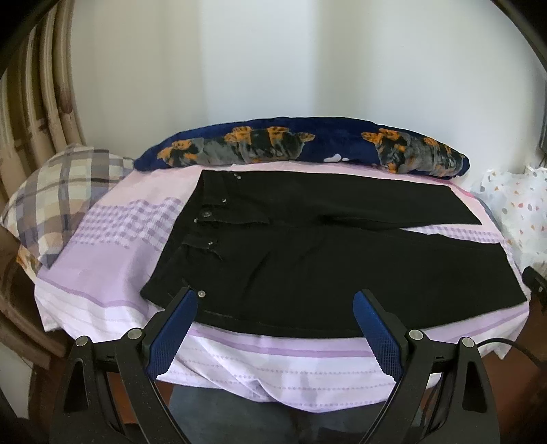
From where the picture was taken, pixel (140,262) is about eleven inches away.
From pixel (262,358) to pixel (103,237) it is sixteen inches.
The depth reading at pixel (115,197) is eighteen inches.
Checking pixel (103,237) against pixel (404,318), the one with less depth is pixel (404,318).
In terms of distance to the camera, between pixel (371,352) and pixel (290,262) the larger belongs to pixel (290,262).
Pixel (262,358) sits eight inches from the camera.
